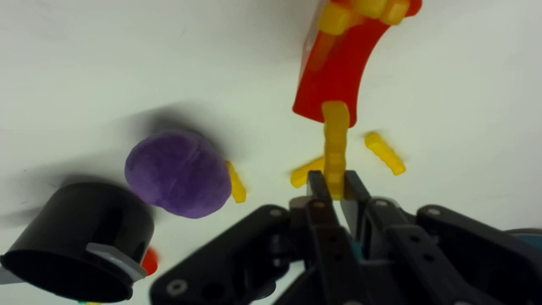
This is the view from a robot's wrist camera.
How far off is the yellow chip at (335, 139) from whoever took this picture? In centimeters, please. Digits only. 15.8
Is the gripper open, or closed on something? Closed on something
Distance of the purple toy at (177, 173) from the lens? In centimeters, please. Digits only. 23.7
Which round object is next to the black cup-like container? The purple one
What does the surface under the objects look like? A plain white surface
